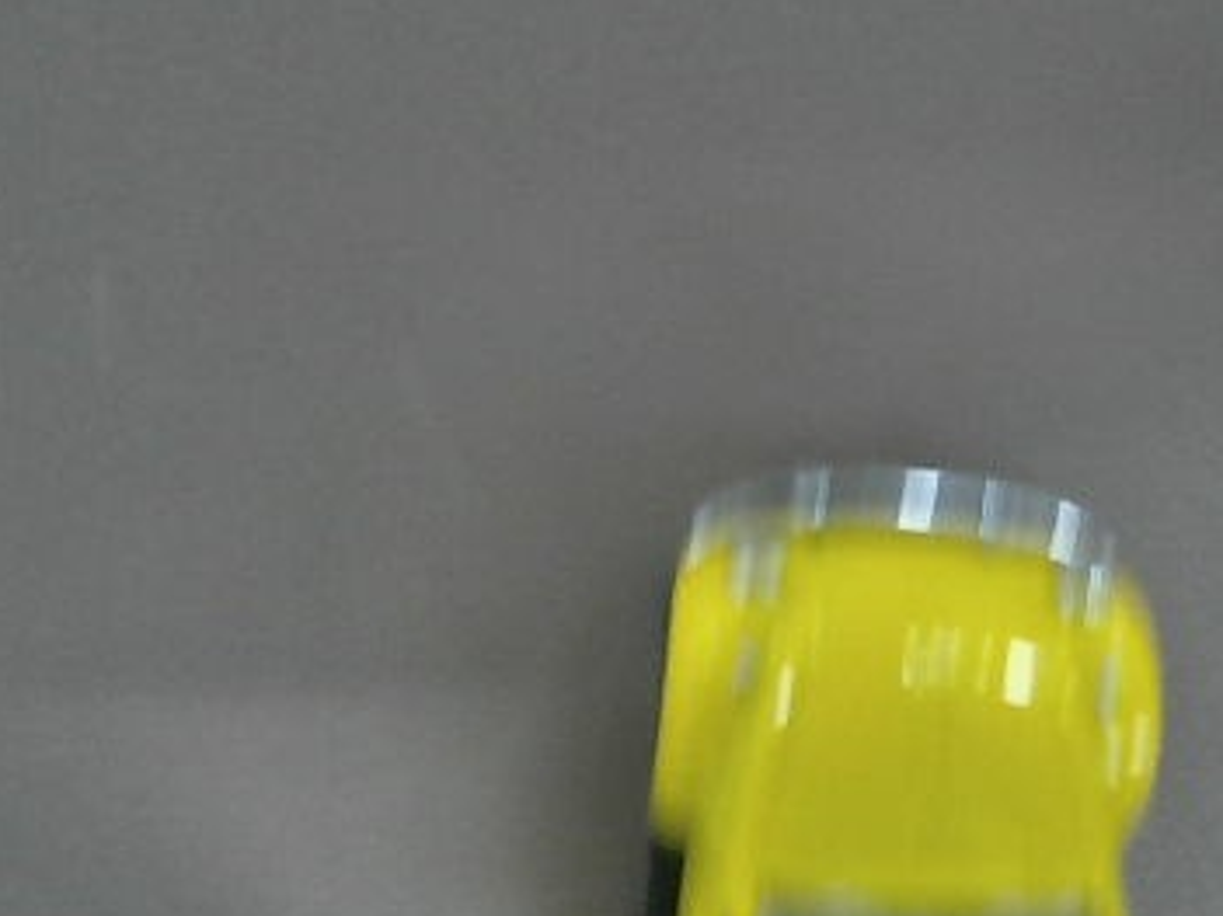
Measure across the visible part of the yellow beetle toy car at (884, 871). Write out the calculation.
Real size ≈ 4.0 cm
Endpoints: (653, 860), (1119, 884)
Size in pixels = √((1119 - 653)² + (884 - 860)²) = 467 px
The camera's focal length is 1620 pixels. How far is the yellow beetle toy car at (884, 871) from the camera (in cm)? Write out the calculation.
Distance = focal length × real size / size in pixels = 1620 × 4.0 / 467 = 13.9 cm
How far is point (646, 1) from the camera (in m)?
0.175
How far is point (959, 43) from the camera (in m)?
0.178
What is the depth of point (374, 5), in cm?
17.2
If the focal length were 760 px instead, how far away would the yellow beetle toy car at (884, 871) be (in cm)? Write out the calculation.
Distance = focal length × real size / size in pixels = 760 × 4.0 / 467 = 6.5 cm
